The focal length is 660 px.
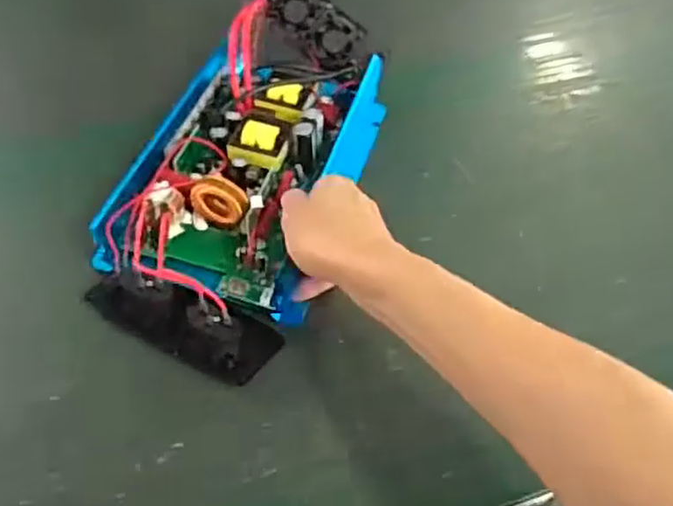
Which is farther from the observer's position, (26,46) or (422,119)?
(422,119)

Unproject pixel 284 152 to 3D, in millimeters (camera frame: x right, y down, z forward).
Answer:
(-42, -81, 534)

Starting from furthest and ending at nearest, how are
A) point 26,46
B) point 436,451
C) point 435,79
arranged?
point 435,79
point 26,46
point 436,451

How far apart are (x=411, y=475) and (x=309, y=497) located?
0.068 m

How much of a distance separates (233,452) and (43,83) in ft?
3.073

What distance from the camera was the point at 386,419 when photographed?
0.457 meters

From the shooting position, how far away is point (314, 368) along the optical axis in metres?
0.473

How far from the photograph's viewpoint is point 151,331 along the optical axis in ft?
1.560

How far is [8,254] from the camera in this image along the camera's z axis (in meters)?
1.209

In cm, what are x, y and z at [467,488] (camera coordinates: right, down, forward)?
(8.4, 15.1, 42.5)

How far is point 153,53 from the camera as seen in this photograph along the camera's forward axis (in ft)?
4.004

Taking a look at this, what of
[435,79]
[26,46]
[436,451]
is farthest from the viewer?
[435,79]

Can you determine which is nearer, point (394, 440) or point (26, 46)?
point (394, 440)

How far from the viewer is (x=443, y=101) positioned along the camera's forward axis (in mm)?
1206

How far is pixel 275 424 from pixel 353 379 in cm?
6.4

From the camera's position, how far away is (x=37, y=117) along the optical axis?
1157 mm

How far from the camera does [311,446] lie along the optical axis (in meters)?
0.446

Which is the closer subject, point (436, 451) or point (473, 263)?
point (436, 451)

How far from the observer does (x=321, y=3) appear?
587 millimetres

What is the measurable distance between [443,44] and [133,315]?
33.97 inches

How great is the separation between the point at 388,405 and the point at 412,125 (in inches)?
34.05

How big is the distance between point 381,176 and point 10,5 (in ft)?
2.291

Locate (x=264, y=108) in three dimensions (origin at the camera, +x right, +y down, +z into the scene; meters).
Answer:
(-0.062, -0.124, 0.567)
